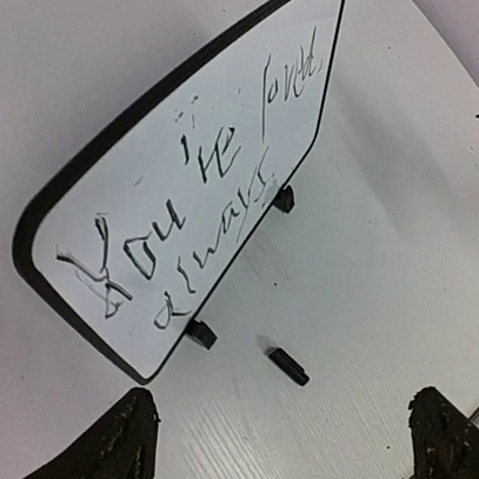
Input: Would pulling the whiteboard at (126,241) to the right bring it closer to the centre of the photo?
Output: yes
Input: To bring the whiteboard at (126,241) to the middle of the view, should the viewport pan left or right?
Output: left
